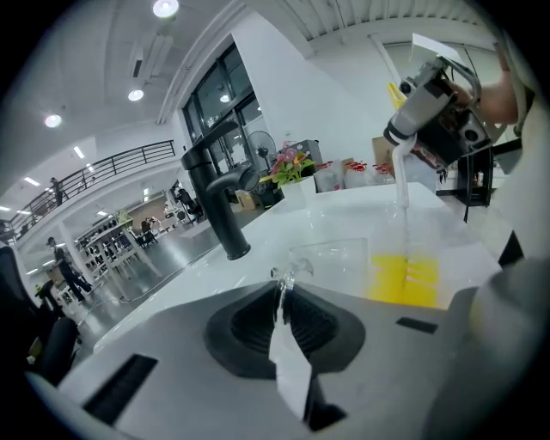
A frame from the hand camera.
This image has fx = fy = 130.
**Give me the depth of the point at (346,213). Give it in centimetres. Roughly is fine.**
26

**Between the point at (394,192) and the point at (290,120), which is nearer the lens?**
point at (394,192)

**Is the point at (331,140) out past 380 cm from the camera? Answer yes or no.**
No.

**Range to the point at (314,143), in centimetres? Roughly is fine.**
160

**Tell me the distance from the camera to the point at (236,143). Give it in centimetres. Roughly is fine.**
323

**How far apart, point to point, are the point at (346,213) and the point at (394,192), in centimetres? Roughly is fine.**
14

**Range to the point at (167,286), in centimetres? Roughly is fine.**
16

